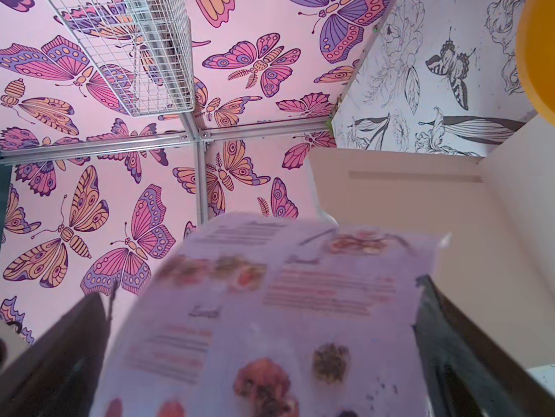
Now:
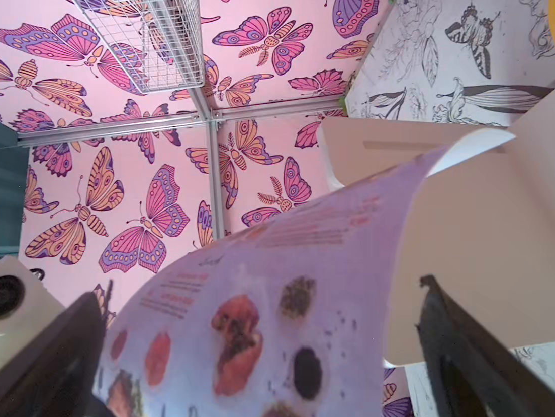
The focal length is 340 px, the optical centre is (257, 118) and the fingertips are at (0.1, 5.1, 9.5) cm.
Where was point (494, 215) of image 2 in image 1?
[472, 244]
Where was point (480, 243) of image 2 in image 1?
[460, 271]
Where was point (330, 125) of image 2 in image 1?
[318, 155]
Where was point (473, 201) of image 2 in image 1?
[453, 230]
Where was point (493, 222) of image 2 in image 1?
[472, 250]
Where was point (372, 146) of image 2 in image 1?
[358, 176]
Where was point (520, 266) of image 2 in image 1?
[496, 293]
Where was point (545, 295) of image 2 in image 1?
[520, 323]
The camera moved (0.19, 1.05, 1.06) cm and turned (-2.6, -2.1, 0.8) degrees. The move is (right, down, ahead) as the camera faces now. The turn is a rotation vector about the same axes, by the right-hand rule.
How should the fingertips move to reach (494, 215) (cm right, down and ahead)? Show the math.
Match in image 1: (472, 244)
Lens distortion: small, but non-square pixels can throw off triangulation
Depth by eye ≈ 27.6 cm
Right of the camera ≈ 19.3 cm
Down from the camera ≈ 7.4 cm
Offset = (right, down, depth) − fingertips = (19.3, 7.4, 27.6) − (0.1, 5.1, 9.5) = (19.2, 2.3, 18.1) cm
If I closed now, would that point be between the fingertips? no
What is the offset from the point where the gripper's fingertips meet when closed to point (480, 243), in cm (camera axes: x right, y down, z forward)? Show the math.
Match in image 1: (460, 271)
Lens distortion: small, but non-square pixels can throw off triangulation
Depth by eye ≈ 25.8 cm
Right of the camera ≈ 17.0 cm
Down from the camera ≈ 8.9 cm
Offset = (right, down, depth) − fingertips = (17.0, 8.9, 25.8) − (0.1, 5.1, 9.5) = (16.9, 3.8, 16.3) cm
If I closed now, would that point be between the fingertips? no
